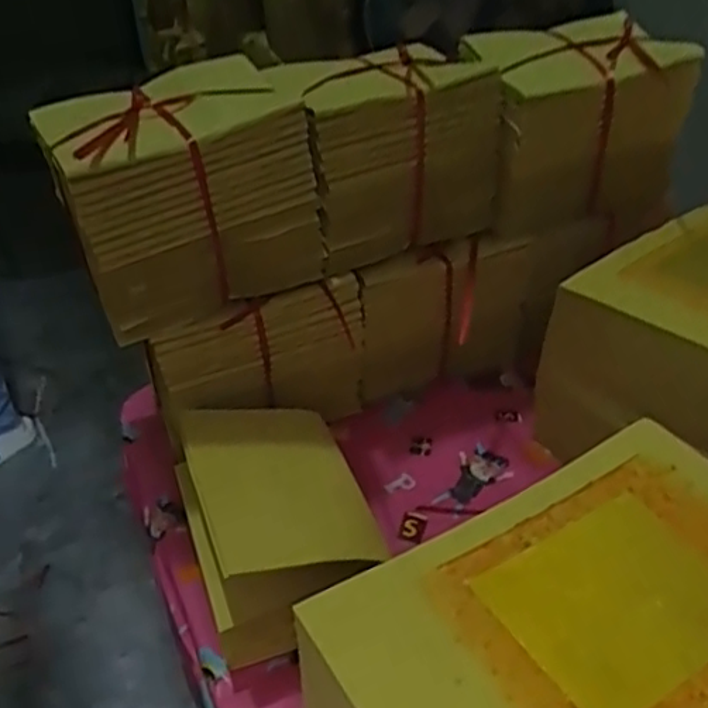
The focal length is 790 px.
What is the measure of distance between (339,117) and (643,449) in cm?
29.4

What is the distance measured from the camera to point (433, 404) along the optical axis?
682mm

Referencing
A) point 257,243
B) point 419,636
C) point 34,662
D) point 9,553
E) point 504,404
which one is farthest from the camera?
point 9,553

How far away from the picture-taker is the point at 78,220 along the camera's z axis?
0.48 meters

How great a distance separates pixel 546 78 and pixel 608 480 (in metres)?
0.33

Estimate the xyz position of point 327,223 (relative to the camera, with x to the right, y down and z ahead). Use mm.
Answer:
(-19, -94, 570)

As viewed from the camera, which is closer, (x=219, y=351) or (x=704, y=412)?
(x=704, y=412)

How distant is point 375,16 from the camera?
115.6cm

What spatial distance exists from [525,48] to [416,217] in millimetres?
155

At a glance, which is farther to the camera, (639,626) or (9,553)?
(9,553)

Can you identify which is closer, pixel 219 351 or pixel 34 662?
pixel 219 351

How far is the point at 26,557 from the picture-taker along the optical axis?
147.1 cm

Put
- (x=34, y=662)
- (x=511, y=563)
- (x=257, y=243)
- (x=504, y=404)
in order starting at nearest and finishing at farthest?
(x=511, y=563), (x=257, y=243), (x=504, y=404), (x=34, y=662)

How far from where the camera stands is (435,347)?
0.67 meters

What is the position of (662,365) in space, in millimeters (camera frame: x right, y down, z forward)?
(207, 8, 532)

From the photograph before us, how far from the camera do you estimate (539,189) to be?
641mm

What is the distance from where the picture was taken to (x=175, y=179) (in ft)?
1.61

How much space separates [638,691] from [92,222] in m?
0.39

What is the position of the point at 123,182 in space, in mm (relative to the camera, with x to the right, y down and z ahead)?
(-138, -103, 474)

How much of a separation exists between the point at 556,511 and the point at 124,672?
1111 mm

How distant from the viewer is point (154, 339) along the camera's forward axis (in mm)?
555

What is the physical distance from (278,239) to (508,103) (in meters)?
0.20

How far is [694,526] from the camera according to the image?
394mm
